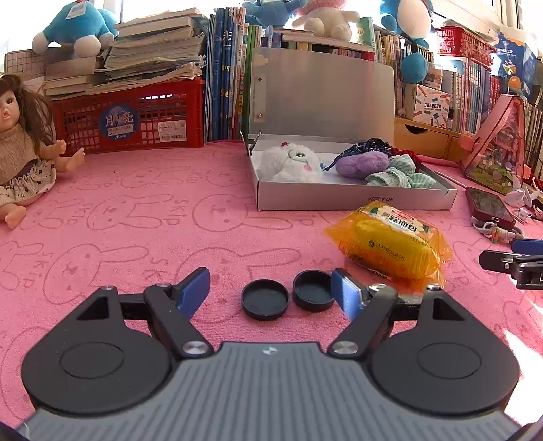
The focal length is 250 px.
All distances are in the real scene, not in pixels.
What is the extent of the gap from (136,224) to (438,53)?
872 millimetres

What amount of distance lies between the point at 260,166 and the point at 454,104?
597 mm

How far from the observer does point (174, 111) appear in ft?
1.47

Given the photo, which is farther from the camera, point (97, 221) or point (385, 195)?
point (385, 195)

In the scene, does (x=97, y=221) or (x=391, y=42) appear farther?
(x=391, y=42)

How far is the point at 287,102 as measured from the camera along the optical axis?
1.536 feet

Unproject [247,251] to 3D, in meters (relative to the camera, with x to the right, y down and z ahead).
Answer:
(-0.021, 0.033, 0.221)

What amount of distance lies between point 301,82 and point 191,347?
0.51 meters

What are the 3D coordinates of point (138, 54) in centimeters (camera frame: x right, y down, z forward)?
(-26.2, -31.6, 38.0)

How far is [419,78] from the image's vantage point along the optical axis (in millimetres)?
472

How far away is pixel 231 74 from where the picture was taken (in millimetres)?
445

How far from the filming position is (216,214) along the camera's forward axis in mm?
269

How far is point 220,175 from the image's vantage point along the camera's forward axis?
0.36m

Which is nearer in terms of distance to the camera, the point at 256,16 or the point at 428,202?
the point at 428,202

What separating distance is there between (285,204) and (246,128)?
26.5 cm

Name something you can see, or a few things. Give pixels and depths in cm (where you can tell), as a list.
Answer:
- grey box (356, 202)
- green checked cloth (400, 174): 30.6 cm
- purple puff (363, 164): 33.9 cm
- yellow snack pack (390, 242): 17.9 cm
- pink cloth (135, 210): 26.5 cm
- white fluffy toy (288, 164): 29.3 cm

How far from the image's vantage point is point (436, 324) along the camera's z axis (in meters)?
0.06

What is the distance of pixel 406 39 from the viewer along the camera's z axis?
47.1 cm
